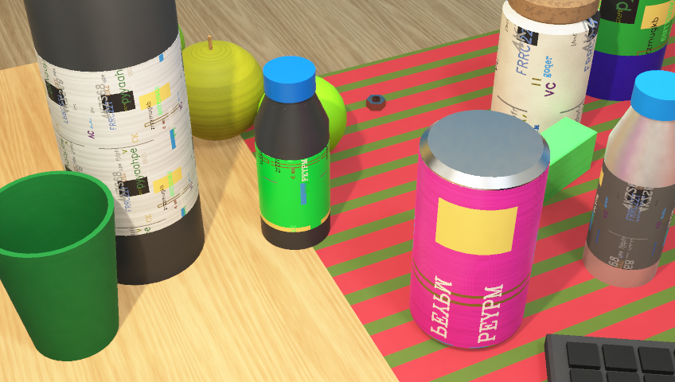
Input: Determine the distance from the nut located at 376,103 to the bottle located at 635,188. Answer in cm.
Output: Approx. 24 cm
Input: Which lies at a shorter distance from the camera: the nut located at 376,103 or the bottle located at 635,188?
Output: The bottle
Input: Which is farther from the spot the photo was taken from, the spot at pixel 260,354 or the spot at pixel 524,88?
Output: The spot at pixel 524,88
Input: In this picture, how far from the camera is the cup located at 67,278? Answer in cm.
Output: Approx. 47 cm
Input: Quick one: depth of the spot at pixel 100,128? Answer in cm.
Output: Approx. 49 cm
Input: Measure the spot at pixel 151,155 to the cup located at 67,278, straight line. Answer in cm.
Output: Approx. 8 cm
Input: Depth reading at the spot at pixel 558,138? Answer in cm.
Output: Approx. 62 cm
